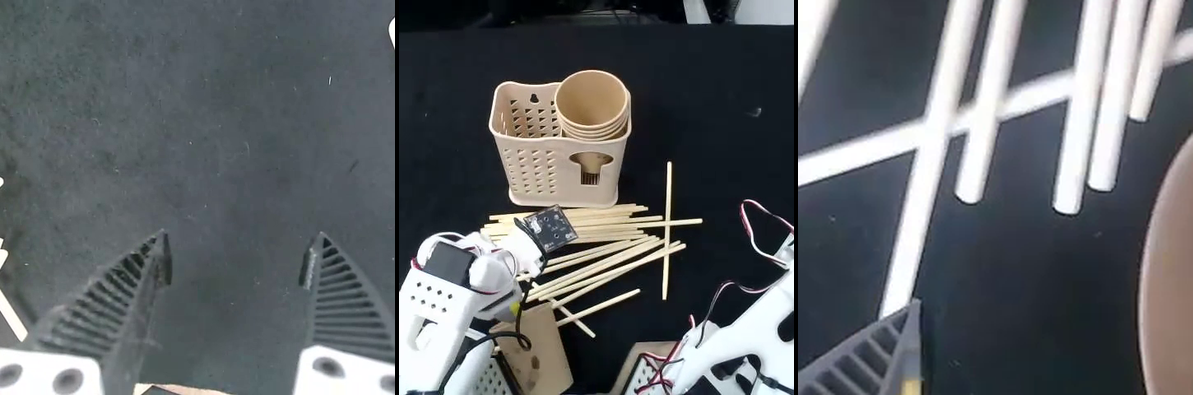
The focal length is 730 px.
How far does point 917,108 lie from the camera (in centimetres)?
16.9

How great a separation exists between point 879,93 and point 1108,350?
85 mm

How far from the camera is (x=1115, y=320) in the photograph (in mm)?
181

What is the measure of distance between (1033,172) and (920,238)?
32mm

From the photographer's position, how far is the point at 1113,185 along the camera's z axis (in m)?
0.168

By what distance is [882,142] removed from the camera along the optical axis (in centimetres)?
17.1

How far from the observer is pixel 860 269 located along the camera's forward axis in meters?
0.186

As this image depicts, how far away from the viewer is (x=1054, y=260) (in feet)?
0.585

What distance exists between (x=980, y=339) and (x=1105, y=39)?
82 mm

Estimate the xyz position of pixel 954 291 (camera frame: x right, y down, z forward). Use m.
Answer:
(-0.010, 0.024, 0.184)

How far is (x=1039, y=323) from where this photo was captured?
184mm

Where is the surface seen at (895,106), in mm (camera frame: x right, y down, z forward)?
(-23, -21, 170)

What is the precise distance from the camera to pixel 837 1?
16.5 centimetres

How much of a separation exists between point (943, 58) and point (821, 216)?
2.06 inches

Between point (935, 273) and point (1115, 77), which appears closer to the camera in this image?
point (1115, 77)

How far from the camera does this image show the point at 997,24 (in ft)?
0.521

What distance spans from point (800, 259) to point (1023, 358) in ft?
0.206

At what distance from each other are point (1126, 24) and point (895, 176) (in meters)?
0.064

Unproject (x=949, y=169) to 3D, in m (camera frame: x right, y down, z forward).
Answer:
(-0.011, -0.007, 0.172)

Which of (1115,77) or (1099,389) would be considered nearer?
(1115,77)
